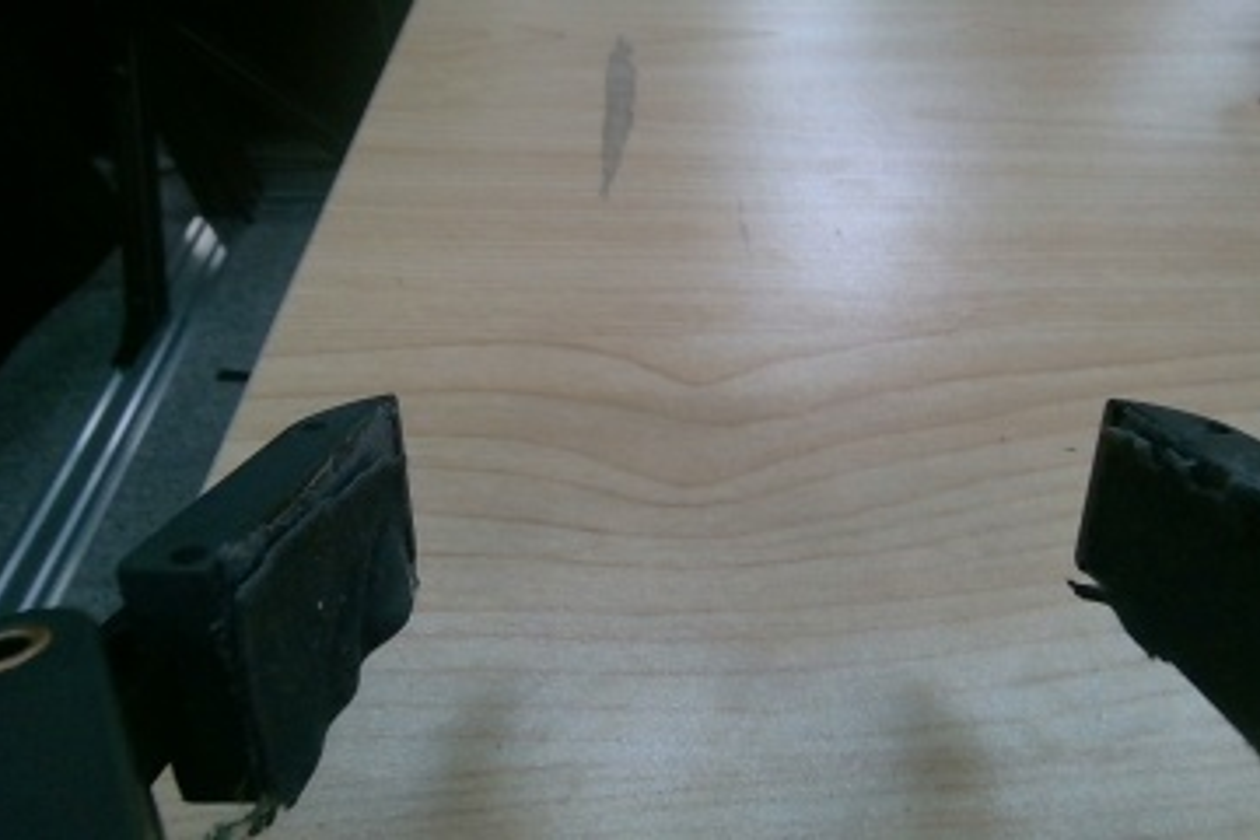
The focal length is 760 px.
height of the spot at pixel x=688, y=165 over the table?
It's 0.0 centimeters up.
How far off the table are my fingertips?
The drop is 2.2 centimeters.
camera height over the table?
The camera is at 11.5 centimeters.
